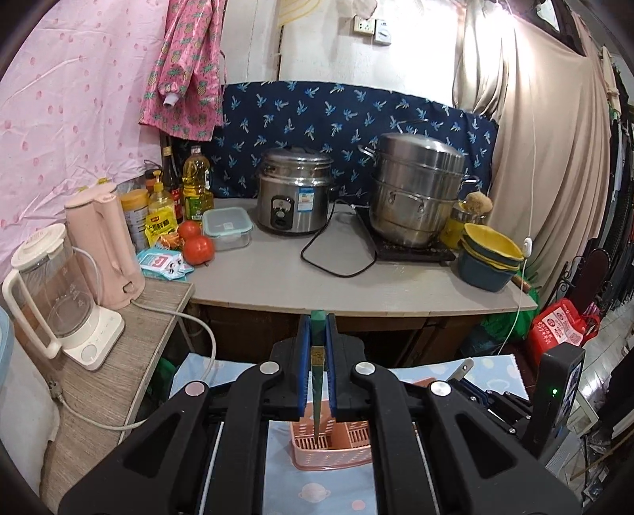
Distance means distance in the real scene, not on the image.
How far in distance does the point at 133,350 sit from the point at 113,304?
13.0cm

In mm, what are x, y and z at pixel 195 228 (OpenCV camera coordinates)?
(-351, -81, 640)

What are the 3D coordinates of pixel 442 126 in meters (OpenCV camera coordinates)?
(0.524, -0.547, 0.820)

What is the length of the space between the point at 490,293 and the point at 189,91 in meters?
1.254

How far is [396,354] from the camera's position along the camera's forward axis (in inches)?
36.67

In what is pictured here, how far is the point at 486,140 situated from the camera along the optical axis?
0.798 metres

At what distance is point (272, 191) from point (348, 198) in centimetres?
45.8

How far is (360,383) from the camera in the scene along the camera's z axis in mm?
71

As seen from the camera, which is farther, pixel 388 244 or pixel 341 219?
pixel 341 219

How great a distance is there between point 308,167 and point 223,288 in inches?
16.46

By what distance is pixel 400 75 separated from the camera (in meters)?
0.813

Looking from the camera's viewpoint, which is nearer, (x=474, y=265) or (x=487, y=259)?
(x=487, y=259)

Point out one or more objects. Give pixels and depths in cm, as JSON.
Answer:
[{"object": "rice cooker", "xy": [295, 190], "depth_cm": 69.4}, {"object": "table", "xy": [357, 285], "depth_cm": 60.7}, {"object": "stacked steamer pot", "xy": [416, 190], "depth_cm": 61.0}]

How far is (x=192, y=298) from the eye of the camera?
50.4cm

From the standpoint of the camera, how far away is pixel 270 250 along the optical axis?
2.326 ft

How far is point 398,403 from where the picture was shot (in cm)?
5.7

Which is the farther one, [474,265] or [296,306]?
[474,265]

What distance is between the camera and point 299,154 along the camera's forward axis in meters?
0.688
